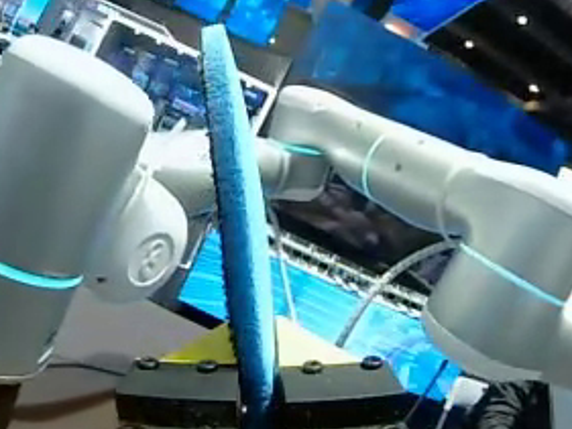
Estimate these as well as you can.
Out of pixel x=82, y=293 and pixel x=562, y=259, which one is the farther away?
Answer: Pixel x=82, y=293.
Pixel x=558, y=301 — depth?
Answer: 31.3 centimetres.
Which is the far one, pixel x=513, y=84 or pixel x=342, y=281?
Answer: Pixel x=513, y=84.
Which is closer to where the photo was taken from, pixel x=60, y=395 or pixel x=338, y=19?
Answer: Pixel x=60, y=395.
